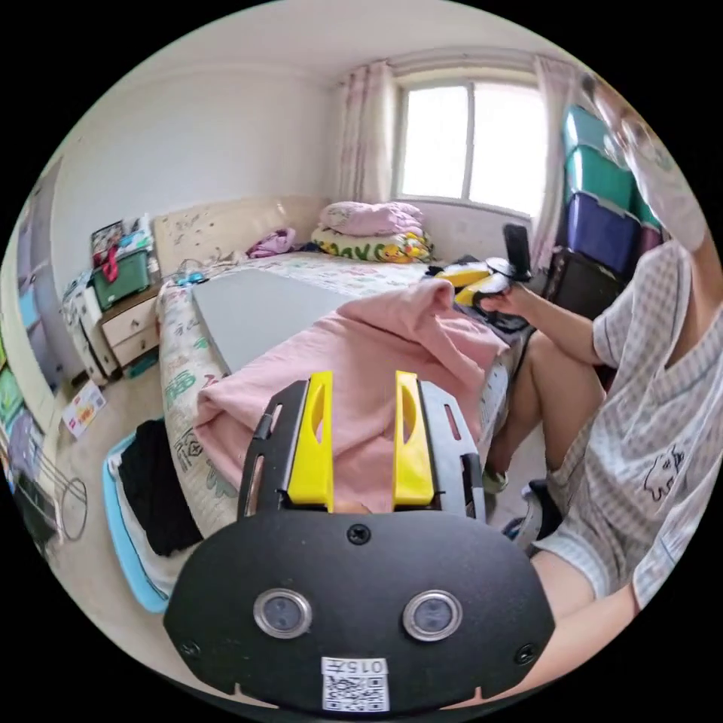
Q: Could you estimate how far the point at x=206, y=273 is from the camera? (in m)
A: 1.24 m
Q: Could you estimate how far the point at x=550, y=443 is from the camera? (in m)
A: 0.40 m
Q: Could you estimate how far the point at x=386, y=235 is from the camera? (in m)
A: 1.41 m
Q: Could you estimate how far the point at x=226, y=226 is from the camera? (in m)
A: 1.49 m
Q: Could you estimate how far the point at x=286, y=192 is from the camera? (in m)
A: 1.76 m
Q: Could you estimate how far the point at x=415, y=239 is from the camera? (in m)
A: 1.50 m
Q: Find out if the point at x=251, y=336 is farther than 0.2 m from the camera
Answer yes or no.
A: Yes
